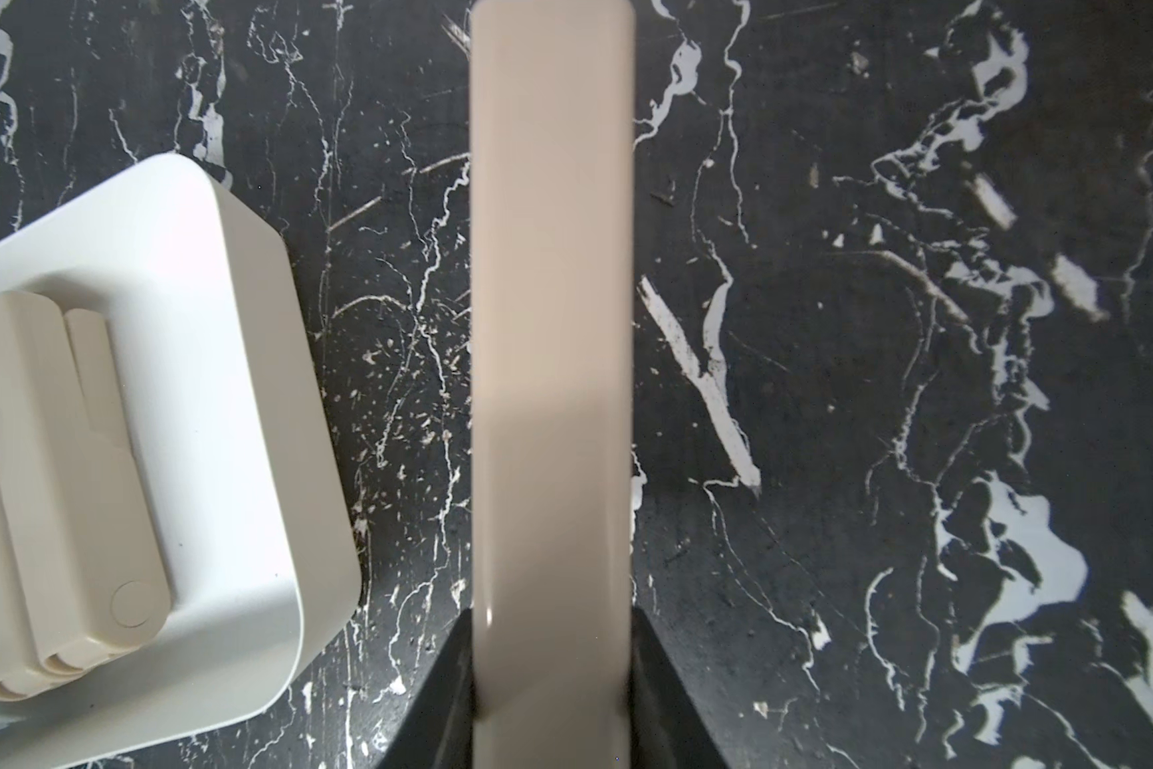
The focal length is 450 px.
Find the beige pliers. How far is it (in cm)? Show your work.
Location: (553, 304)
Opposite edges: (472, 380), (632, 380)
Span in pixels = 632 - 472 = 160 px
Physical span ≈ 2.5 cm
Depth = focal length · physical span / span in pixels = 450 · 2.5 / 160 = 7.0 cm
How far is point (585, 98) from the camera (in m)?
0.067
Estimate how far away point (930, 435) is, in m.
0.147
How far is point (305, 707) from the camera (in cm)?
17.7
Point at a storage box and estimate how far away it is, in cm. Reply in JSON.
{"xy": [270, 359], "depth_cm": 16.3}
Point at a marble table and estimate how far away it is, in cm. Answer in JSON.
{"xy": [906, 387], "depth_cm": 15.0}
